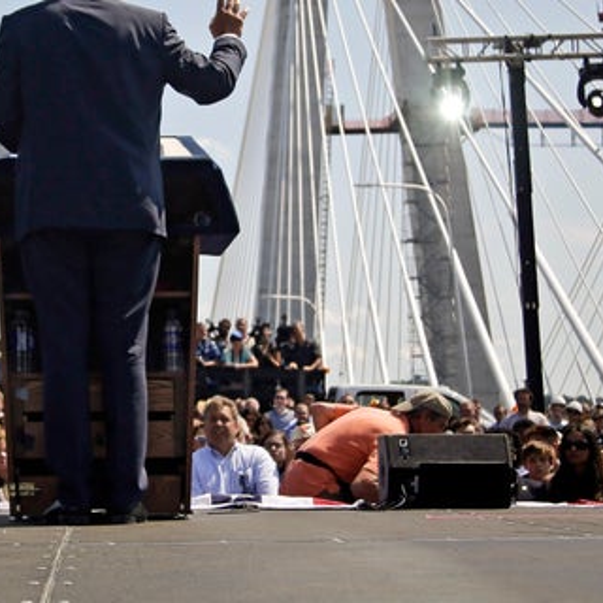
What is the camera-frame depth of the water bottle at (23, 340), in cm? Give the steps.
Edges: (21, 308), (27, 372)
True size across the view ≈ 23.9 cm
Size in pixels = √((27 - 21)² + (372 - 308)²) = 64 px
Focal length ≈ 1660 px
Depth = focal length × true size / size in pixels = 1660 × 23.9 / 64 = 619.9 cm
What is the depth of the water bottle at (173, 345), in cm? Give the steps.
Edges: (172, 310), (173, 372)
True size across the view ≈ 23.0 cm
Size in pixels = √((173 - 172)² + (372 - 310)²) = 62 px
Depth = focal length × true size / size in pixels = 1660 × 23.0 / 62 = 615.8 cm
